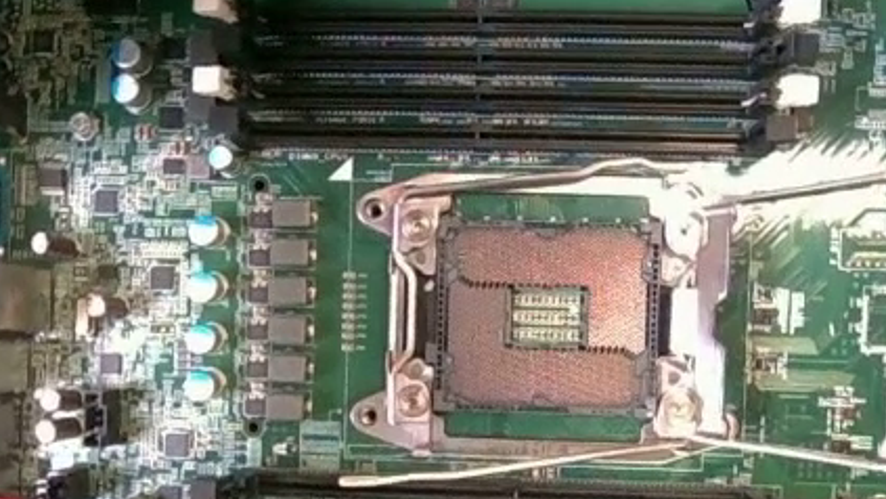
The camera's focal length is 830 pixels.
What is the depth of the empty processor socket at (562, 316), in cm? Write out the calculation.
Physical size ~ 5.8 cm
Opposite edges: (435, 314), (655, 319)
Apparent size = sqrt((655 - 435)**2 + (319 - 314)**2) = 220 px
Distance = focal length * physical size / apparent size = 830 * 5.8 / 220 = 21.9 cm
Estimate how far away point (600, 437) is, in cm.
22.0
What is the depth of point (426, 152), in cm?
22.2
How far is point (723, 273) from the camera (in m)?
0.205
